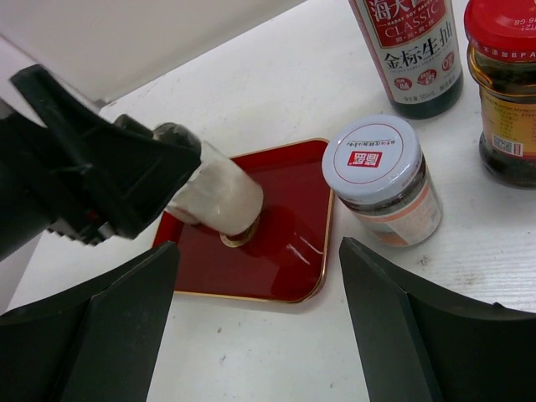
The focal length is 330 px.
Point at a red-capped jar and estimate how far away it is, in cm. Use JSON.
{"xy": [499, 25], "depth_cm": 14.7}
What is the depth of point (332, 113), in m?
0.370
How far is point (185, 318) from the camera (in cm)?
35.4
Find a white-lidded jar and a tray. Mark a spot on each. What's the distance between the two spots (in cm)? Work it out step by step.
White-lidded jar: at (374, 167), depth: about 19.8 cm
Tray: at (280, 265), depth: about 31.6 cm
Gap across the image: about 9.7 cm
Depth gap = 31.6 - 19.8 = 11.8 cm
Straight-line distance = sqrt(gap across the image^2 + depth gap^2) = sqrt(9.7^2 + 11.8^2) = 15.3 cm
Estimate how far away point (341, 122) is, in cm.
35.7
